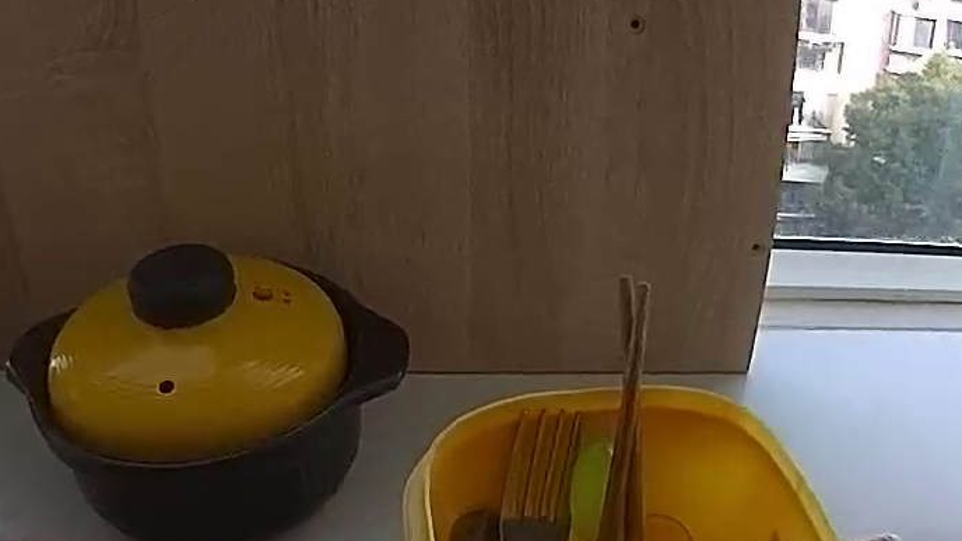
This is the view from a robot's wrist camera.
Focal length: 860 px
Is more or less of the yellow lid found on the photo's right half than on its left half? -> less
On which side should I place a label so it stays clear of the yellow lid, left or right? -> right
